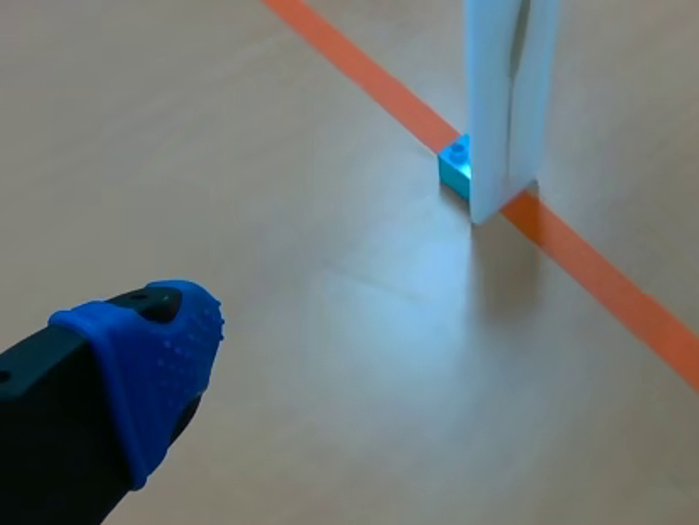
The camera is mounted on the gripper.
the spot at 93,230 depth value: 37 centimetres.
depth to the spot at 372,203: 35 centimetres.
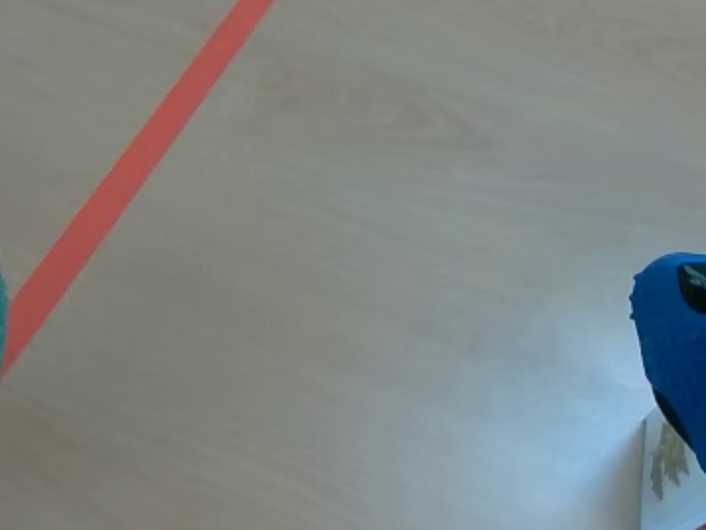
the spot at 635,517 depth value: 31 centimetres.
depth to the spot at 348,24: 46 centimetres.
